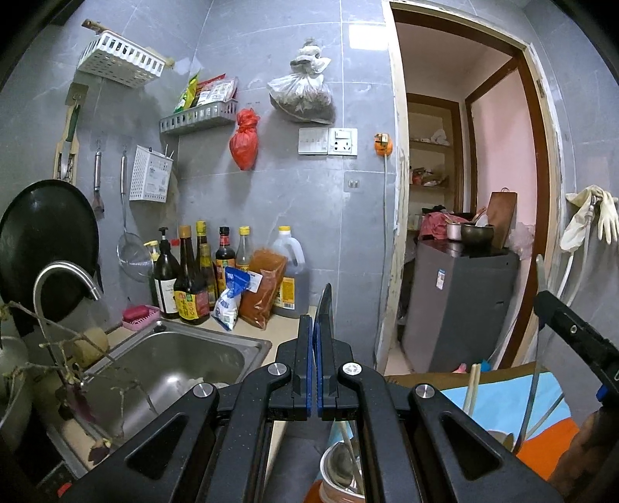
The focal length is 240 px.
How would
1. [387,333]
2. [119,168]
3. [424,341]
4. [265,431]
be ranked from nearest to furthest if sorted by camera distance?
[265,431]
[119,168]
[387,333]
[424,341]

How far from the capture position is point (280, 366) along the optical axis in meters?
0.078

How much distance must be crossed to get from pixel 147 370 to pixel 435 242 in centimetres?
163.5

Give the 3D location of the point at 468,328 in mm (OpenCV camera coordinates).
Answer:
(867, 368, 1059)

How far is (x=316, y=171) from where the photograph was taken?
66.0cm

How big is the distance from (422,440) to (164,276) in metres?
0.689

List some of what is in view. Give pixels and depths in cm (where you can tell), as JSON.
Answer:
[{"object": "black pan", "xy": [47, 240]}, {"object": "curved tap", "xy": [66, 265]}, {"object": "steel sink", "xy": [166, 360], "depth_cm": 52.6}]

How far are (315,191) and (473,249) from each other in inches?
39.91

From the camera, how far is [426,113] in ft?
5.470

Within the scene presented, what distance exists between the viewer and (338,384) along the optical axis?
0.235 feet

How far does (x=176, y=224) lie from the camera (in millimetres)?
742

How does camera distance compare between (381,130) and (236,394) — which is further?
(381,130)

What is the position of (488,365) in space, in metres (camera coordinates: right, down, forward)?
(1.015, 0.597, 0.974)

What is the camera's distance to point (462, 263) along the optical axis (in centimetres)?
98.4

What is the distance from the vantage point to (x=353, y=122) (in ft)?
2.000

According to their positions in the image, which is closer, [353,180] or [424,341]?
[353,180]

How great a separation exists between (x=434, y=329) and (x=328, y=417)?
132.0cm

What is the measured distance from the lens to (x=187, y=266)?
0.571 m
